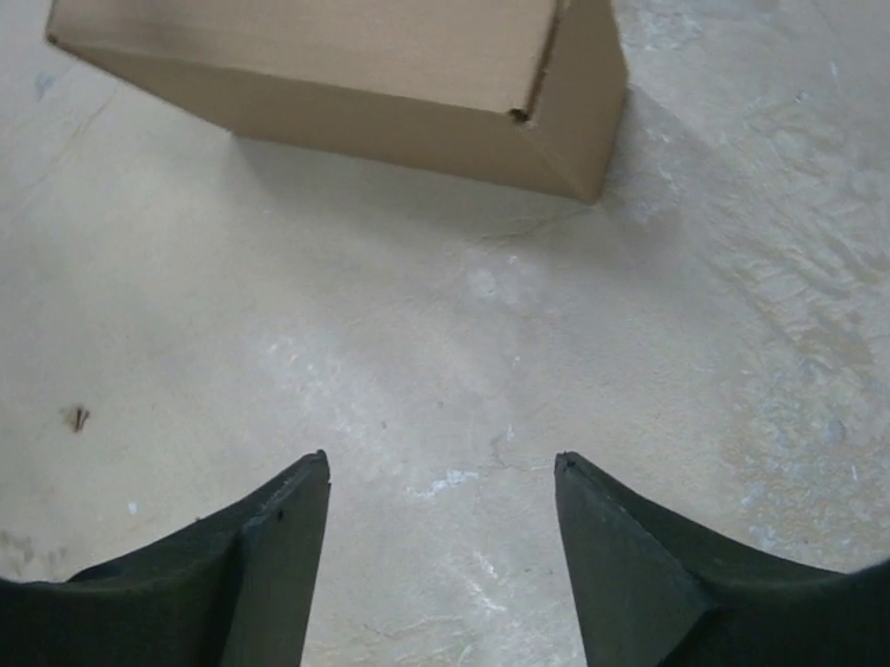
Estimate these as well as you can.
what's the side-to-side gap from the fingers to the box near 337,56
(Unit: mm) 29 mm to the left
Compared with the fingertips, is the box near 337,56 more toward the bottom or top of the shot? top
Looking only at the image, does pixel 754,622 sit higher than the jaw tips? no
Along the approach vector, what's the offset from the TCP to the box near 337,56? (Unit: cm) 8.5 cm
